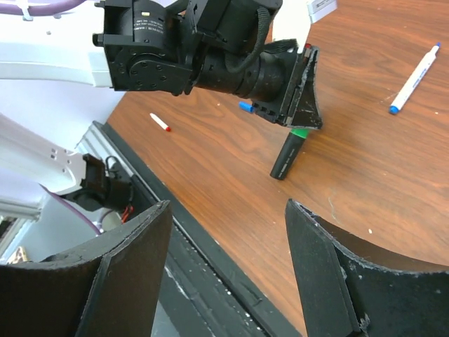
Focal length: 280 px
Operator: In the camera image, is it false that the white marker at pixel 429,57 isn't on the blue cap at pixel 243,105's left?
Robot: no
Operator: Of the white marker at pixel 429,57 and the green-capped black marker at pixel 297,136, how many sit further right in the photo than the green-capped black marker at pixel 297,136: none or one?
Robot: one
Operator: If we cropped this photo down to only its left half, would the green-capped black marker at pixel 297,136 still be in it?
Robot: no
